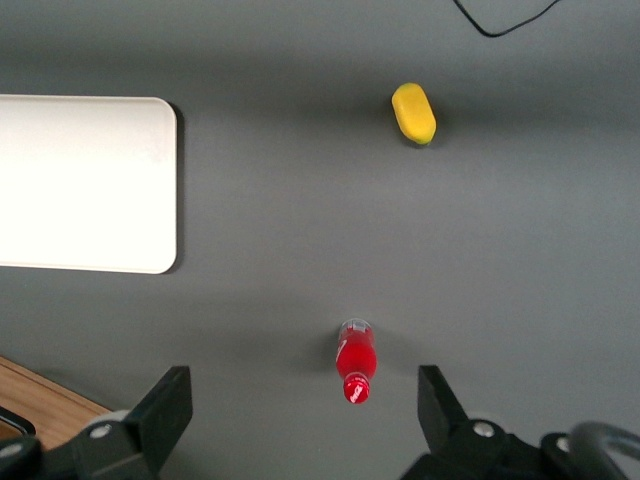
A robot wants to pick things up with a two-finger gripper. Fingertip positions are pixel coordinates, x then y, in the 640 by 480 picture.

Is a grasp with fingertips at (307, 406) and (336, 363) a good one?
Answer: No

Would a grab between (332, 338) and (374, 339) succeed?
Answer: No

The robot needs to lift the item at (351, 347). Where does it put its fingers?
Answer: [[335, 374], [376, 372]]

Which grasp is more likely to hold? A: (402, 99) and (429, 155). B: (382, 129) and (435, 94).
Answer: B

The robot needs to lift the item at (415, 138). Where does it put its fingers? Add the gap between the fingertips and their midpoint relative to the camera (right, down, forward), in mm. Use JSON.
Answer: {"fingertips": [[403, 145], [423, 87]], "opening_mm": 87, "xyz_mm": [128, -177, 550]}

